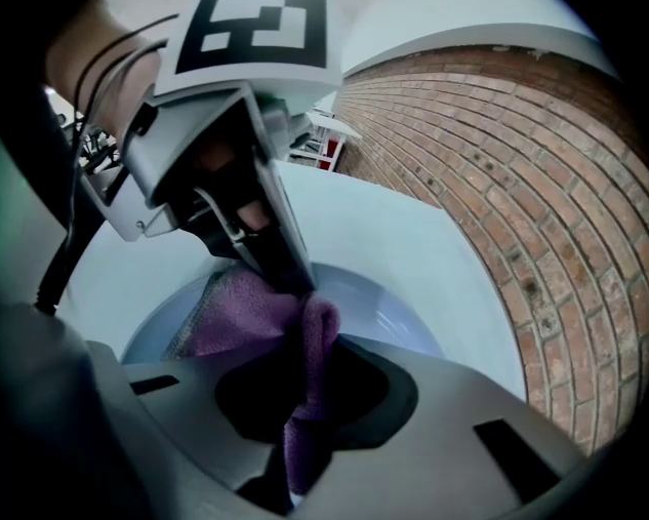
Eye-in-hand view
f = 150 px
Prompt: So how far away from us is the point at (x=230, y=330) in this picture (centimetres)?
Response: 9.2 centimetres

Prompt: please estimate depth for the blue plate at pixel (x=397, y=315)
Give it in centimetres.
Response: 12.9 centimetres

Prompt: What's the depth of the point at (x=435, y=269) in this frame (centimetres)?
Response: 22.8 centimetres

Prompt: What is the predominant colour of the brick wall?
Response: The brick wall is predominantly reddish-brown.

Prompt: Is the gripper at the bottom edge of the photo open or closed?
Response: The gripper is closed around a piece of fabric.

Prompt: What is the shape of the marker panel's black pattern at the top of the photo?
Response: Blocky, with straight edges and square corners.

